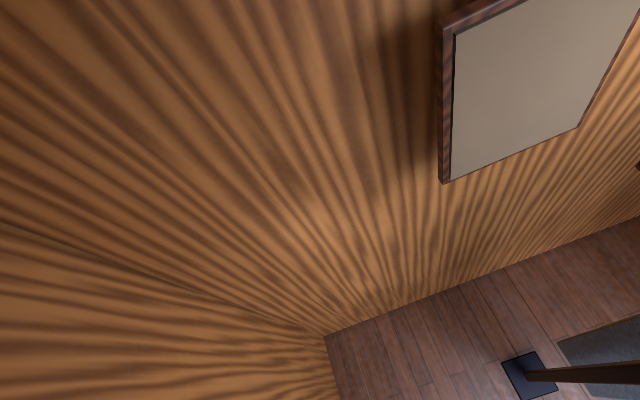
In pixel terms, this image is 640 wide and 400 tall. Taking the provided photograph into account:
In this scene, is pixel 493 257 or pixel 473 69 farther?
pixel 493 257

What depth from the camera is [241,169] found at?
2.799 feet

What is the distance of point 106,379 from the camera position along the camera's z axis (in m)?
0.851

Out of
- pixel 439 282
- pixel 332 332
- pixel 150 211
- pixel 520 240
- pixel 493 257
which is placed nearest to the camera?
pixel 150 211

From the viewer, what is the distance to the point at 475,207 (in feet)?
4.881

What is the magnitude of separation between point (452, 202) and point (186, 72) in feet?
3.847

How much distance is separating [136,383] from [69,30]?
3.070 feet

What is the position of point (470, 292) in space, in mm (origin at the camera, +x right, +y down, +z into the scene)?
(1269, 780, 2629)

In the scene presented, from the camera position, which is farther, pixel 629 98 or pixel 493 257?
pixel 493 257

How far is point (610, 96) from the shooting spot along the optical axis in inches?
41.77

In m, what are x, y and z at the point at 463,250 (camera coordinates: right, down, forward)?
(0.904, 0.318, 1.965)

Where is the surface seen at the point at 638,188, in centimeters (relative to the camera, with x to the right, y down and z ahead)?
(198.3, -7.2, 194.1)

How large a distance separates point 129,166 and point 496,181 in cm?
134.3

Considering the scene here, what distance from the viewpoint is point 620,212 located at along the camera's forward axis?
2.271 metres

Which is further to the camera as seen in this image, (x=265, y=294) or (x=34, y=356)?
(x=265, y=294)

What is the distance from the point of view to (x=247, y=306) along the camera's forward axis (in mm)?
1702

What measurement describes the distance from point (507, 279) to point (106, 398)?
275.8 cm

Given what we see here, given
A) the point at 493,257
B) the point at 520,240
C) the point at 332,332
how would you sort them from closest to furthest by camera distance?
the point at 520,240, the point at 493,257, the point at 332,332

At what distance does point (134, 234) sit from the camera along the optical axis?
948 mm

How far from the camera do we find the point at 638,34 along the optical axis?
860 millimetres

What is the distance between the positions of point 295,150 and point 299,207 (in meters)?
0.277

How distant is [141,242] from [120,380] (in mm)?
392

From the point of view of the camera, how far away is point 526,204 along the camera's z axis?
1.638m
